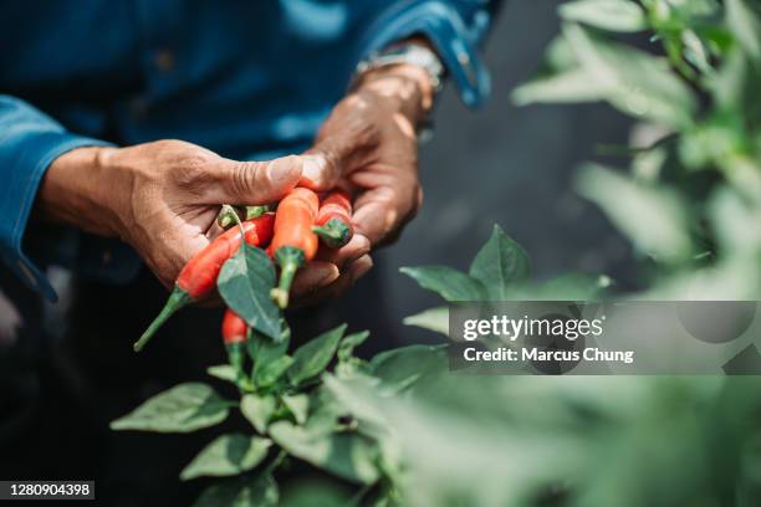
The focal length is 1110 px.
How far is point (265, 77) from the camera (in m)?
0.855
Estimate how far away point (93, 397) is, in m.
1.103
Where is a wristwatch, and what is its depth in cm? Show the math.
Position in the image: (407, 59)
Endpoints: (379, 51), (435, 97)
Size in pixels = sqrt((435 - 379)^2 + (97 - 51)^2) = 72 px
Physical size ≈ 5.8 cm
Depth = focal length * physical size / size in pixels = 1110 * 5.8 / 72 = 89.4 cm
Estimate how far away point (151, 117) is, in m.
0.844
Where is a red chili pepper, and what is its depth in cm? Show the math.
Position in the image: (208, 270)
Endpoints: (133, 346), (271, 214)
Size in pixels = sqrt((271 - 133)^2 + (346 - 214)^2) = 191 px
Physical size ≈ 10.8 cm
Depth = focal length * physical size / size in pixels = 1110 * 10.8 / 191 = 62.8 cm
